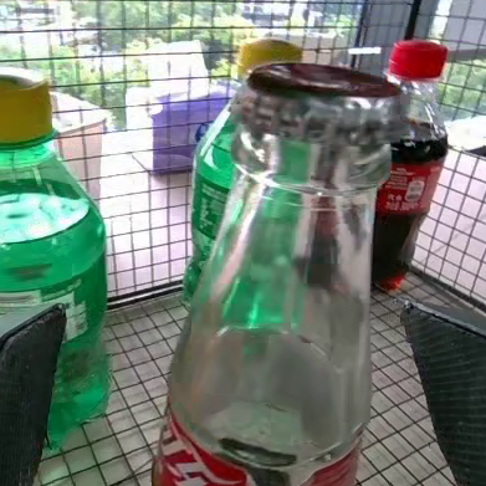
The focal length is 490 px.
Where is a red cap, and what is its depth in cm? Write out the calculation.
Pixel: (413, 59)
Edges: (390, 59), (445, 59)
Apparent size = 445 - 390 = 55 px
Physical size ≈ 3.0 cm
Distance = focal length * physical size / apparent size = 490 * 3.0 / 55 = 26.7 cm
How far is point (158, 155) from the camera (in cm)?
57.6
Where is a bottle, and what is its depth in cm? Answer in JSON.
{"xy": [19, 239], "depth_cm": 17.1}
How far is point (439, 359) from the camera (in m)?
0.089
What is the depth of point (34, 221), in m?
0.172
